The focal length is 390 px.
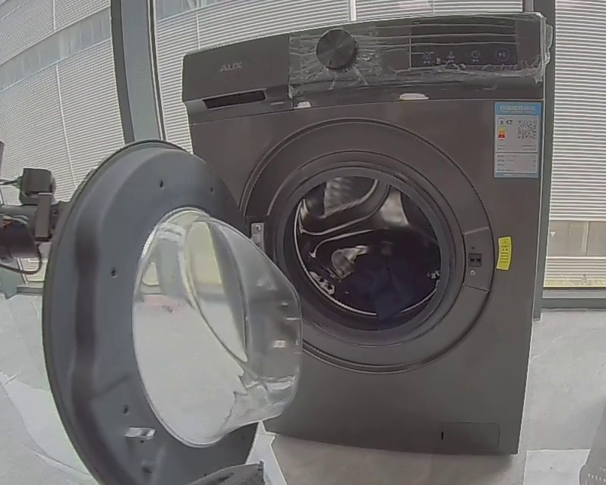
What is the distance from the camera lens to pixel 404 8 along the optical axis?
45.33 inches

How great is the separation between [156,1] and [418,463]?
1.828 meters

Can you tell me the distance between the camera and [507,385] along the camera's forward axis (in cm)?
61.2

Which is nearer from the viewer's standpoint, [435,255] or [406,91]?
[406,91]

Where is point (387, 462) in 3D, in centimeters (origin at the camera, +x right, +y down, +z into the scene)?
(15.7, 47.2, 75.7)

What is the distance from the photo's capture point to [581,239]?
1.117 m

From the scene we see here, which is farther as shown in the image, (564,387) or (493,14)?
(564,387)

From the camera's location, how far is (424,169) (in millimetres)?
562

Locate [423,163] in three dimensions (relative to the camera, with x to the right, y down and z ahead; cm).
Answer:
(17.2, -12.0, 55.7)

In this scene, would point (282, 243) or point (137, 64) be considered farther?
point (137, 64)

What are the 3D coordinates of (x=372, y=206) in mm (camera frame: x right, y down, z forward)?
(114, -61, 656)

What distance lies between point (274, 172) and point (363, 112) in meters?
0.183

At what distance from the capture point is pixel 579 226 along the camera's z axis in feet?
3.633

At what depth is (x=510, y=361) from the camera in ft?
1.946

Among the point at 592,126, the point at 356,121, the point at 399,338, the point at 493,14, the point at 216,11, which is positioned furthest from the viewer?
the point at 216,11

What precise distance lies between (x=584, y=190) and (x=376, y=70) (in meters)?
0.975

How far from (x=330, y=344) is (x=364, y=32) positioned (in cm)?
54.1

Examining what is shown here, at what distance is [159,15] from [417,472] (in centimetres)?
179.4

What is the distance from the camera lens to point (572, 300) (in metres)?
1.152

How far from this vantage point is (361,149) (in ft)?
1.943

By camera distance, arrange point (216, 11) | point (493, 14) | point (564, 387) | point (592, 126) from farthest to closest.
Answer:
point (216, 11), point (592, 126), point (564, 387), point (493, 14)

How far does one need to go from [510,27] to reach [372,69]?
0.201m

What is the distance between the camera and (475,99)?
1.612ft
